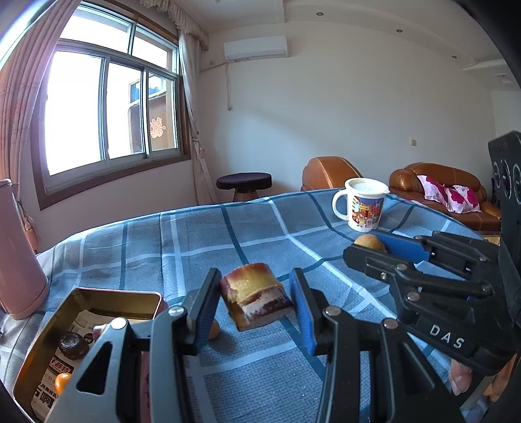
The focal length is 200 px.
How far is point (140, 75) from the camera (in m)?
1.223
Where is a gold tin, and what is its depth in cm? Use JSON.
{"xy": [107, 298], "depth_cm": 17.8}
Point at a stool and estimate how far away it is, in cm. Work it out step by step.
Location: (244, 184)
Endpoints: (218, 188), (271, 185)
Apparent size = sqrt((271 - 218)^2 + (188 - 185)^2) = 53 px
Real size: about 56.0 cm
Depth = focal length * real size / apparent size = 200 * 56.0 / 53 = 211.3 cm
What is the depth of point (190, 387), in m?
0.120
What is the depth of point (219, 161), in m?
2.452
